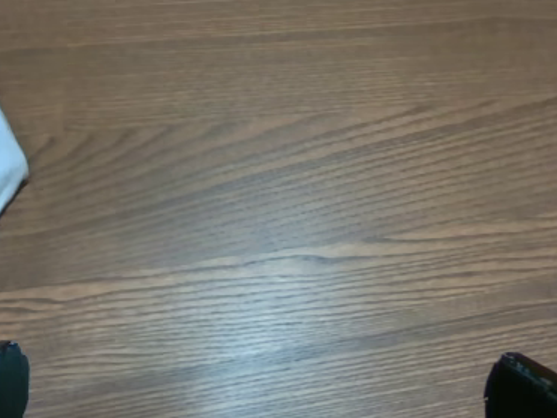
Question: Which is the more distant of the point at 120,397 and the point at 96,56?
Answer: I'd go with the point at 96,56.

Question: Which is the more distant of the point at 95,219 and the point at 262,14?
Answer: I'd go with the point at 262,14.

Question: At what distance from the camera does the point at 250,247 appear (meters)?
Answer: Depth: 0.375 m.

